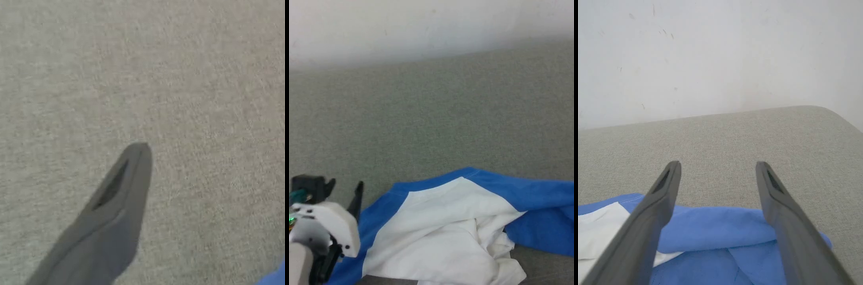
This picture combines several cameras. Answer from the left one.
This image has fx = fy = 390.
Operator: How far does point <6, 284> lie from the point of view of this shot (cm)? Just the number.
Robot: 17.7
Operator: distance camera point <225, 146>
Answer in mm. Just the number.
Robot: 191
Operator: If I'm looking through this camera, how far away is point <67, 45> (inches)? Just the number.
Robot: 9.5
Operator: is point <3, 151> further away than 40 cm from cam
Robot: no
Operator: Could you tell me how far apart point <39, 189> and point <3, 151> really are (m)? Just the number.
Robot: 0.028
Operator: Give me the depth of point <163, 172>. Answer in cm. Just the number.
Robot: 18.9
